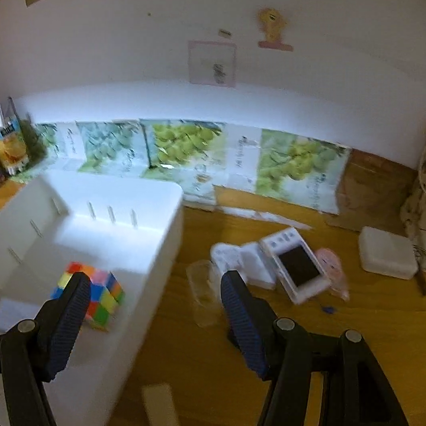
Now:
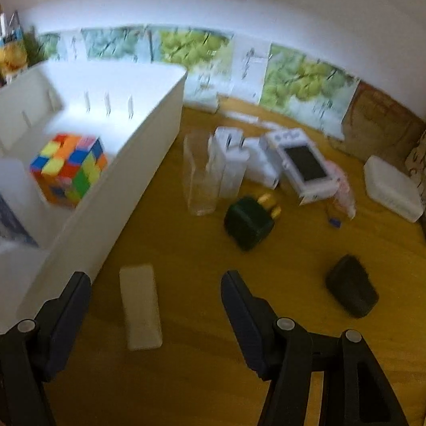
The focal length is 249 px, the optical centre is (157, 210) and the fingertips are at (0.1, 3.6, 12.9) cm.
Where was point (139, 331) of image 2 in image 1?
out of view
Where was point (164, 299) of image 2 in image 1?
[180, 404]
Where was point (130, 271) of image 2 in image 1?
[150, 390]
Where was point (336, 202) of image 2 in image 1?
[330, 289]
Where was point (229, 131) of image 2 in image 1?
[227, 247]
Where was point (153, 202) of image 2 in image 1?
[164, 320]
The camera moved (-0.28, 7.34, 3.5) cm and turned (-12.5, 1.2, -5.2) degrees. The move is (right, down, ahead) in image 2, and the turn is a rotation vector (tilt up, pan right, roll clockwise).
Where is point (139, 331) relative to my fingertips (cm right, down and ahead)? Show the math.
Same point in image 1: out of view, so can't triangulate
Depth ≈ 14.6 cm
Right of the camera ≈ -1.2 cm
Down from the camera ≈ 7.7 cm
From the fingertips = (right, down, depth) - fingertips = (-1.2, 7.7, 14.6) - (0.1, 3.6, 12.9) = (-1.3, 4.1, 1.7) cm
Between the fingers? no
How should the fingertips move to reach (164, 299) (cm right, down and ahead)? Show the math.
Same point in image 1: (180, 404)
Lens distortion: too large to triangulate
Depth ≈ 19.9 cm
Right of the camera ≈ 0.6 cm
Down from the camera ≈ 7.4 cm
From the fingertips = (right, down, depth) - fingertips = (0.6, 7.4, 19.9) - (0.1, 3.6, 12.9) = (0.5, 3.8, 7.0) cm
Between the fingers? no
